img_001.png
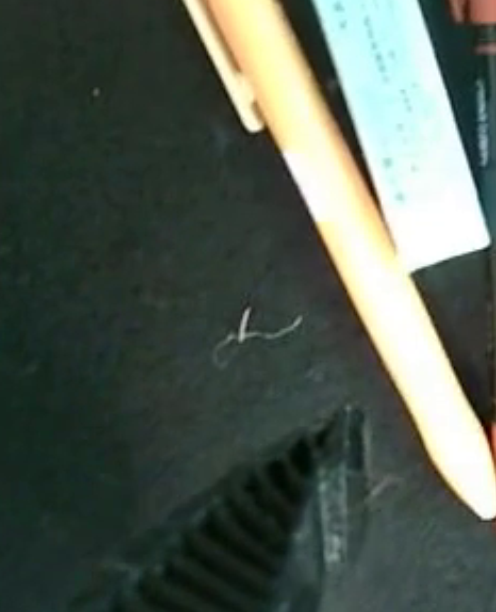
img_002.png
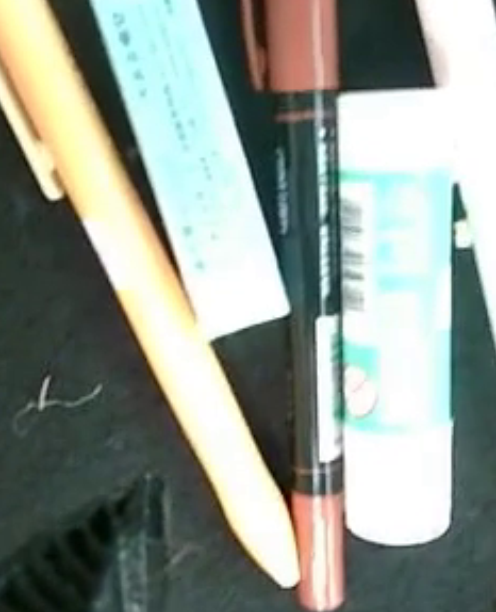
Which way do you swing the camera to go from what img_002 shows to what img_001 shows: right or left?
left

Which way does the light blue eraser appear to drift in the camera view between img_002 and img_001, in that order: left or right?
right

